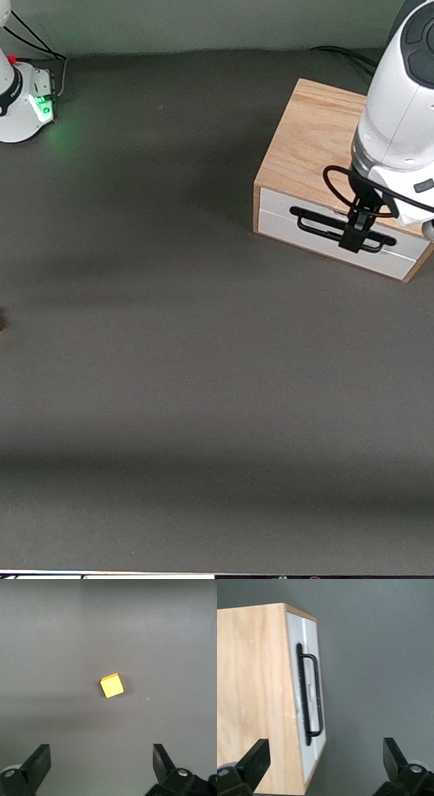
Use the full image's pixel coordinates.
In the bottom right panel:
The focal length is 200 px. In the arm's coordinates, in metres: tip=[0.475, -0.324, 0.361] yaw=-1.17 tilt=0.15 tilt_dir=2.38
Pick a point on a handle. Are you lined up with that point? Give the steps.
Handle: pixel (318, 696)
Going straight down, the gripper lands at: (354, 680)
Offset right in the picture ≈ -0.060 m
Offset up in the picture ≈ -0.007 m
Picture right, in the arm's axes = (cos(yaw), sin(yaw)) = (cos(-1.17), sin(-1.17)) = (0.390, -0.921)
Picture up, in the arm's axes = (-sin(yaw), cos(yaw)) = (0.921, 0.390)
Move = offset right × picture right + offset up × picture up = -0.060 × (0.390, -0.921) + (-0.007) × (0.921, 0.390) = (-0.030, 0.053) m
Goal = tip + move = (0.475, -0.324) + (-0.030, 0.053) = (0.445, -0.271) m
Distance to move = √((-0.030)² + 0.053²) = 0.061 m
Lined up (within 0.02 m)? 0.061 ≥ 0.02, so no
